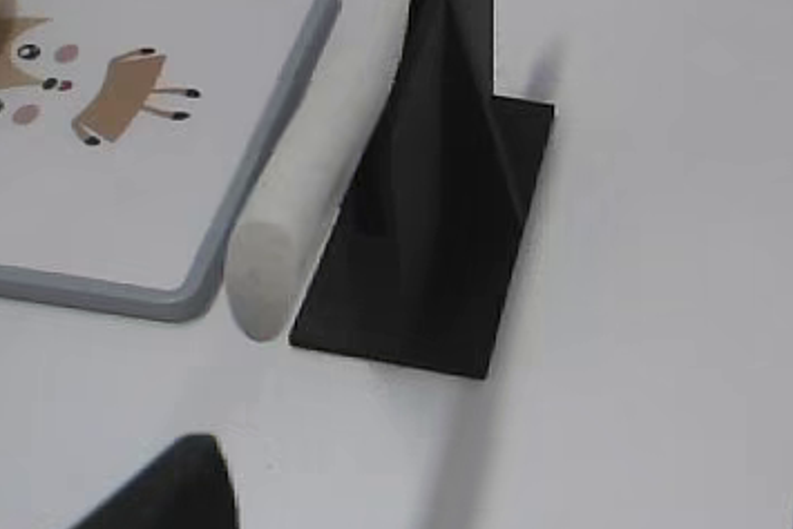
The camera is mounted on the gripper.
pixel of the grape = not in frame
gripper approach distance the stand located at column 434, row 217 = 298 millimetres
